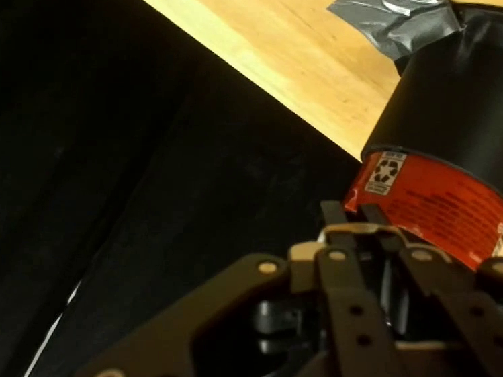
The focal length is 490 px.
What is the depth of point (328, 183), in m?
0.809
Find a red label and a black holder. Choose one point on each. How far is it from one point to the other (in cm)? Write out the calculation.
Red label: at (432, 205), depth ≈ 19.5 cm
Black holder: at (480, 95), depth ≈ 20.6 cm
Difference in the image plane ≈ 5.1 cm
Depth difference = 20.6 - 19.5 = 1.1 cm
Straight-line distance = √(difference in the image plane² + depth difference²) = √(5.1² + 1.1²) = 5.2 cm
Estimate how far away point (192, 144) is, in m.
0.697
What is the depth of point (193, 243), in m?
0.703
